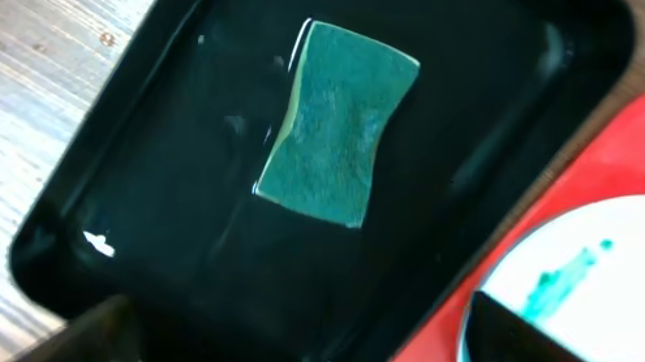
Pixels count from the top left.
forward fingertip travel left to the black tray located at [283, 297] = 11.7 centimeters
end-effector offset to the sponge located at [356, 74] = Right: 2.5 centimeters, then up: 2.4 centimeters, then forward: 12.3 centimeters
the black tray located at [283, 297] left/right of gripper = Left
